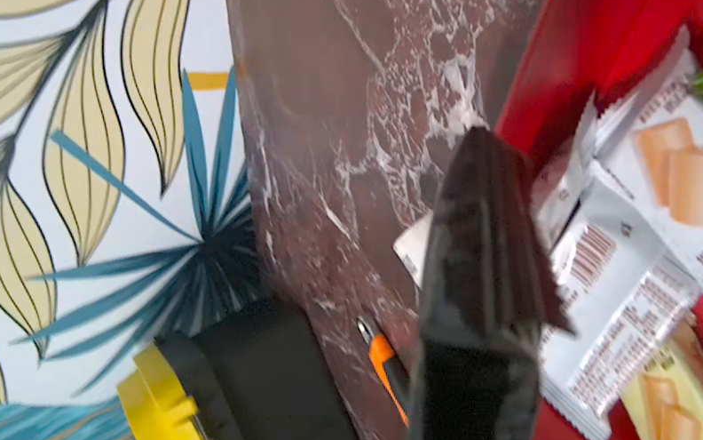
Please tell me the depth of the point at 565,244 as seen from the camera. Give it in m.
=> 0.211
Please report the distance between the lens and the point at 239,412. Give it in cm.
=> 62.9
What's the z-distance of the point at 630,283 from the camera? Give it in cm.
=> 19.8
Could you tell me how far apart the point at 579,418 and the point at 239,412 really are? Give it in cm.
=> 45.5
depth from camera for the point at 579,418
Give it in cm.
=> 22.8
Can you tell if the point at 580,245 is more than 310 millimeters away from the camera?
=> No
